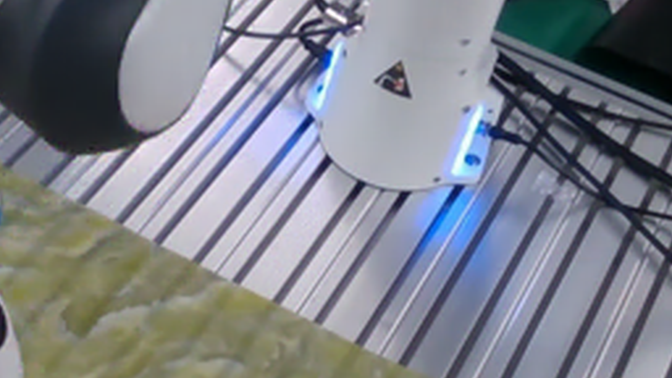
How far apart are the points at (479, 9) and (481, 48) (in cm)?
5.5
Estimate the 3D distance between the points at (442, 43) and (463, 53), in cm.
2.6
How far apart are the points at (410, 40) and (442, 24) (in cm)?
3.2
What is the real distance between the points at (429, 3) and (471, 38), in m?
0.054
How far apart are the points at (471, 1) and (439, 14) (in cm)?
2.7
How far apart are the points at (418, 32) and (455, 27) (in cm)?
3.1
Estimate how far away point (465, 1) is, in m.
0.969
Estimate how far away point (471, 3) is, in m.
0.972
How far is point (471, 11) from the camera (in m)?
0.980
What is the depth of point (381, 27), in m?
1.025
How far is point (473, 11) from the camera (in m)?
0.980
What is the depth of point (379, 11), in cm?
102.2
